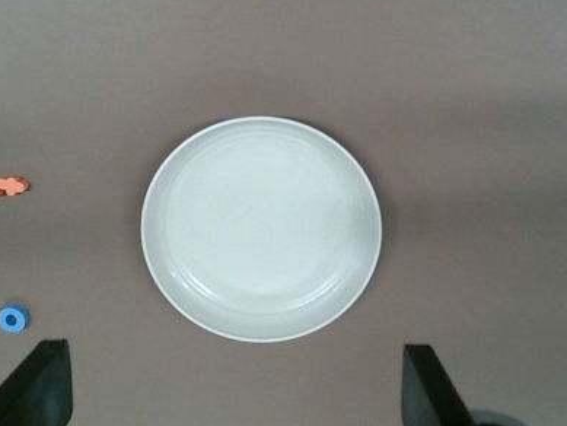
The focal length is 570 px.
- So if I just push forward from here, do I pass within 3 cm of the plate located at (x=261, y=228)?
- No.
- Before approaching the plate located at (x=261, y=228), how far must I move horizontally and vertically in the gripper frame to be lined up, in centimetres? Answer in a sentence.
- You'd move 0.1 cm to the left and 4.4 cm down.
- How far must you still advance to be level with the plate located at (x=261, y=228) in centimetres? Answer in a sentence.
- I'd say 32.0 cm.
